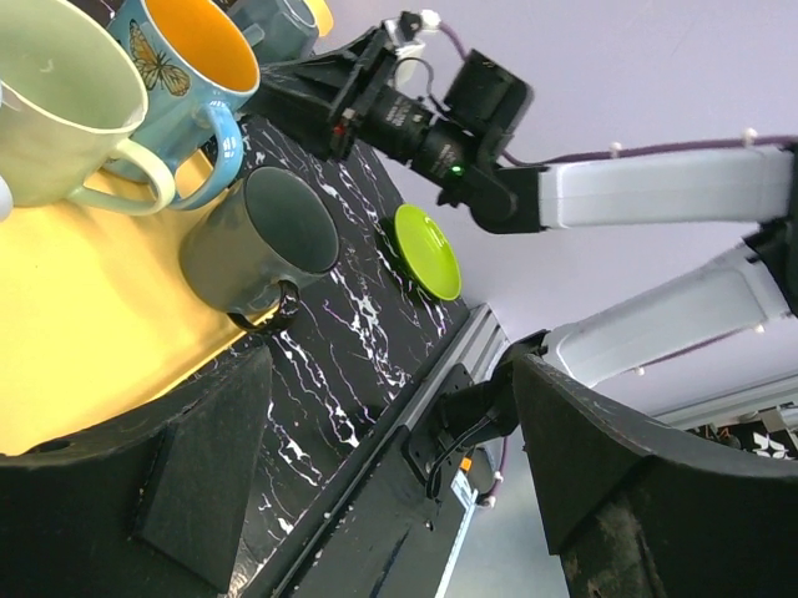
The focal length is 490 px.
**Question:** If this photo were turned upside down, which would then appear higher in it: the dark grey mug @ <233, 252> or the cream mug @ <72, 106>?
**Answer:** The dark grey mug

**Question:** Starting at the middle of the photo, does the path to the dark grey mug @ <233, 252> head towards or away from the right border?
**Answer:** Away from

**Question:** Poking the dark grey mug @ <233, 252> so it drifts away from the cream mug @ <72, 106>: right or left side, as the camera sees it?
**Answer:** Left

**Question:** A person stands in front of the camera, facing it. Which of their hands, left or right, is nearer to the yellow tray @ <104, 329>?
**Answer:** Right

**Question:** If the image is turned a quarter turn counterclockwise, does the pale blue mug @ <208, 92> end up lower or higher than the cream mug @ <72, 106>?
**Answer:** Higher

